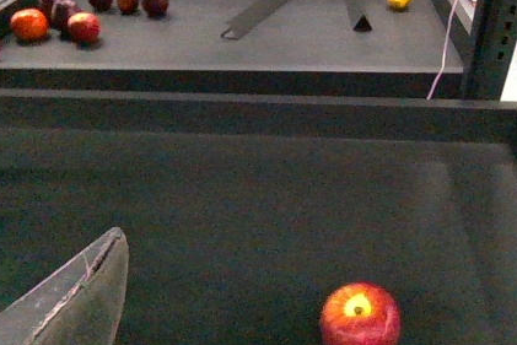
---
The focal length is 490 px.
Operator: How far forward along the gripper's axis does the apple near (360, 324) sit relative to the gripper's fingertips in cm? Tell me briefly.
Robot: Looks like 25.0 cm.
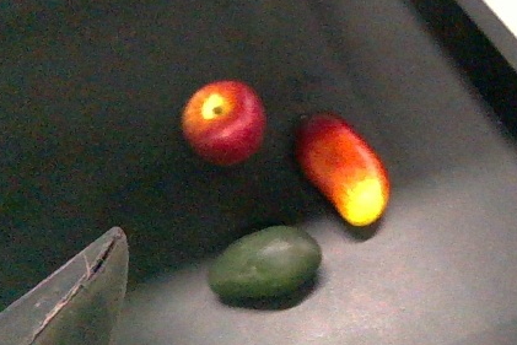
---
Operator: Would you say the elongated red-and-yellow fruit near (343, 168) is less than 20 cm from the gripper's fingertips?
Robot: No
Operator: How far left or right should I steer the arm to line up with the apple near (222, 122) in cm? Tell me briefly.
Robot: 6.8 cm to the left, roughly.
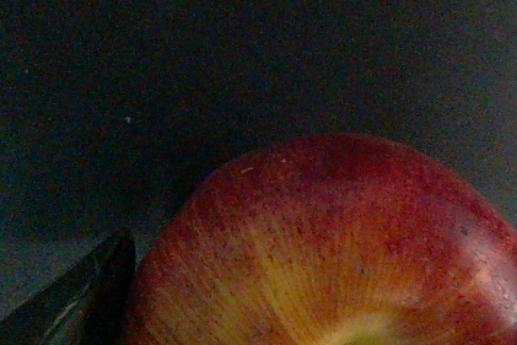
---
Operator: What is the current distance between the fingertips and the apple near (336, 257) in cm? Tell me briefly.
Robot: It's 2.9 cm.
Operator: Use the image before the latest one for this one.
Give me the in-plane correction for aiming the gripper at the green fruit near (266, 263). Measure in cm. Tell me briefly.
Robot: About 2.6 cm to the left and 20.4 cm down.
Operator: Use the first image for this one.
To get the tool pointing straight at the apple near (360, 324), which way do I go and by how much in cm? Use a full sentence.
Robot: The offset is 6.3 cm to the right and 33.0 cm down.
